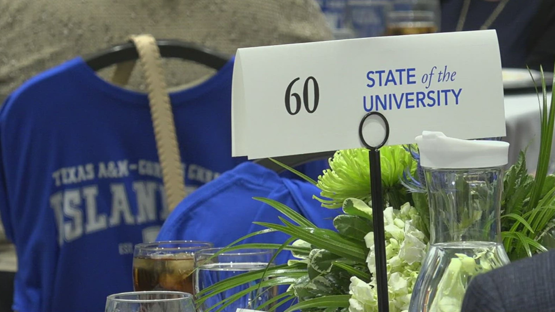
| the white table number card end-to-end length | 26.1 cm. |
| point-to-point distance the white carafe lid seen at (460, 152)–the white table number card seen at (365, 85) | 17.9 cm. |
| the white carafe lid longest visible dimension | 7.5 cm. |
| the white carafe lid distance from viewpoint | 104.6 cm. |
